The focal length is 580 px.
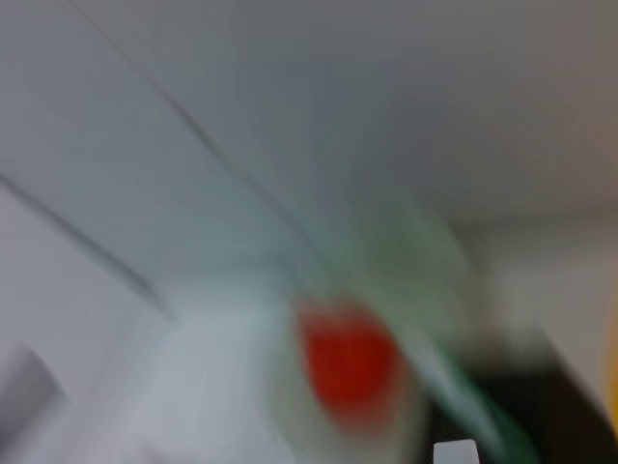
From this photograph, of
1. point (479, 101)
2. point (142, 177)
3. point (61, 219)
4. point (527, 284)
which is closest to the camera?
point (479, 101)

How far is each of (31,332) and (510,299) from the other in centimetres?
64.8

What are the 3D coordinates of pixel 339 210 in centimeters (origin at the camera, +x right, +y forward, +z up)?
(2.2, 53.6, 2.1)

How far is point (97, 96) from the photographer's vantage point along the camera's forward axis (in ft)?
1.820

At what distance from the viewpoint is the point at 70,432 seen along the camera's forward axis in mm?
824

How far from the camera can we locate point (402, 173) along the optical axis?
467 millimetres

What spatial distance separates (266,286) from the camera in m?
0.707

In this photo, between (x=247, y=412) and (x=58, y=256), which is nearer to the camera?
(x=247, y=412)

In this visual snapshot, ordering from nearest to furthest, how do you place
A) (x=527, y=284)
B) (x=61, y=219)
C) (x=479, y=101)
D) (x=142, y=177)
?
(x=479, y=101), (x=527, y=284), (x=142, y=177), (x=61, y=219)

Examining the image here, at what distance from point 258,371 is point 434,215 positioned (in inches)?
14.13

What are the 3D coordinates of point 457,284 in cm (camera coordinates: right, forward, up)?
(12.7, 52.5, -4.6)

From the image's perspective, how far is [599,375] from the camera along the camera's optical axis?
40.9 cm

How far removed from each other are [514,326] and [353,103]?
0.227 m

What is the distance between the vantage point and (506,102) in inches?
15.03

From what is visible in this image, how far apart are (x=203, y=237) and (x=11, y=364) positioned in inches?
13.72

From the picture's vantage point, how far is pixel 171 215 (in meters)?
0.670

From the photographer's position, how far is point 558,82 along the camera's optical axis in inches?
14.08

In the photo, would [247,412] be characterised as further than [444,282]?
Yes

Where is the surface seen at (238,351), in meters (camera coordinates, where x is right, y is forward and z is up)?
(-0.107, 0.821, -0.166)

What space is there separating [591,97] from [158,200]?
457mm

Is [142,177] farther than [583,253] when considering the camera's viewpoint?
Yes

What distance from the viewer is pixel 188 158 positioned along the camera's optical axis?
572 mm

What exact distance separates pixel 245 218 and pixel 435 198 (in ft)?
0.725
